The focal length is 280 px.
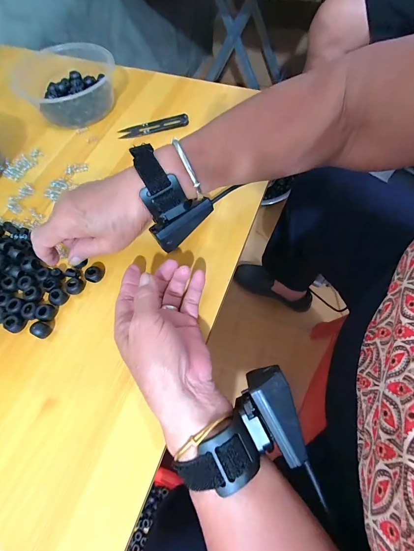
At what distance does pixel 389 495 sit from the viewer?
15.2 cm

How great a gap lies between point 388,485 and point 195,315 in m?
0.173

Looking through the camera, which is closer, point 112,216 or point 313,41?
point 112,216

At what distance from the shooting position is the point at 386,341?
201 mm

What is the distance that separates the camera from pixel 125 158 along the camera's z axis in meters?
0.383

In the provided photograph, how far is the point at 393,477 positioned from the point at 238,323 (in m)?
0.579

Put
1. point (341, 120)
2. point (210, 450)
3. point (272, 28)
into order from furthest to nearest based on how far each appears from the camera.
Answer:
point (272, 28) > point (341, 120) > point (210, 450)

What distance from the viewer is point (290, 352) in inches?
27.81

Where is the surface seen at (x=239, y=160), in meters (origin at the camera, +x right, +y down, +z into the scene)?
(0.028, -0.100, 0.241)

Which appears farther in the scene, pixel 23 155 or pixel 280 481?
pixel 23 155

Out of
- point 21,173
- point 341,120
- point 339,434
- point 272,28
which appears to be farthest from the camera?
point 272,28

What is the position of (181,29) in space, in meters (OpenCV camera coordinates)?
(-0.088, -0.852, 0.959)

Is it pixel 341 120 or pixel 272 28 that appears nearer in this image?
pixel 341 120

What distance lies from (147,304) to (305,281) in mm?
539

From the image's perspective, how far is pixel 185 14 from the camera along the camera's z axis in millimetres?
895

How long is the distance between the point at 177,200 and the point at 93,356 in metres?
0.169

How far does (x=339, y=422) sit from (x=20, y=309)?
37.8 centimetres

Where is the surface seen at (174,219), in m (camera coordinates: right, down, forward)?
(-0.033, -0.056, 0.280)

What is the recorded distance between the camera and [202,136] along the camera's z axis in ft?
0.803

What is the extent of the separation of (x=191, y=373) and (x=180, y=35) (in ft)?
3.973

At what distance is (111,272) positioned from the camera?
0.991 ft

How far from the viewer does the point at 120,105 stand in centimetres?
47.7

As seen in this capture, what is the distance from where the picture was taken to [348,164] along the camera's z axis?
26.8 cm
